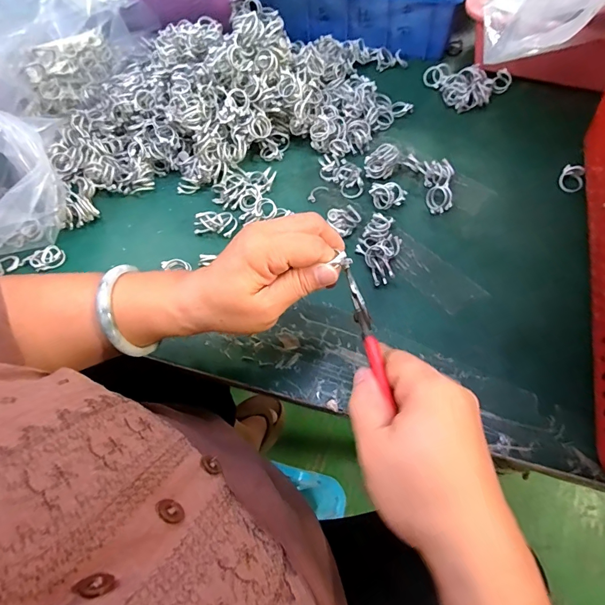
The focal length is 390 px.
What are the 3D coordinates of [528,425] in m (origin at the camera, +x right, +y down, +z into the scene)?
(0.178, 0.096, 0.308)

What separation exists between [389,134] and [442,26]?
0.164 metres

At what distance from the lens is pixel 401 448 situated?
18.7 cm

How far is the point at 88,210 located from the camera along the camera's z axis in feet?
1.418

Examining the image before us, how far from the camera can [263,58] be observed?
418 mm

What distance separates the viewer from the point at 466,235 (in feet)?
1.323

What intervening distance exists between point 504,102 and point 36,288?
547 mm

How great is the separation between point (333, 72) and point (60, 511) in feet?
1.757

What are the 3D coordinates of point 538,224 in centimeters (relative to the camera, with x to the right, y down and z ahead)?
(24.4, -8.1, 40.6)

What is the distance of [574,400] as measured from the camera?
0.314 metres

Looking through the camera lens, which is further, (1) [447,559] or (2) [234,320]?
(2) [234,320]

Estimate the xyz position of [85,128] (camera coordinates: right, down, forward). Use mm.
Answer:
(-261, -209, 471)

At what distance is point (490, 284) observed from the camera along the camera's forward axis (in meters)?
0.372

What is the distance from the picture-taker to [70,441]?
0.583ft

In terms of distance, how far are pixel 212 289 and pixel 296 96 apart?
286mm

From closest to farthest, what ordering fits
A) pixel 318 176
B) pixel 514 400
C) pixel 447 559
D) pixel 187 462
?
pixel 447 559 → pixel 187 462 → pixel 514 400 → pixel 318 176

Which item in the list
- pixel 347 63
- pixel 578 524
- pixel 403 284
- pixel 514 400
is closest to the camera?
pixel 514 400

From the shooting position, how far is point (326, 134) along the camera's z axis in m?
0.452

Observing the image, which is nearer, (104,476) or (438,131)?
(104,476)

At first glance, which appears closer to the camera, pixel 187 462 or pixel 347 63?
pixel 187 462

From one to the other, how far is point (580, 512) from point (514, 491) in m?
0.153

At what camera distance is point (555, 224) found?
40.2cm

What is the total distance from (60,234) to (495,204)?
18.71 inches
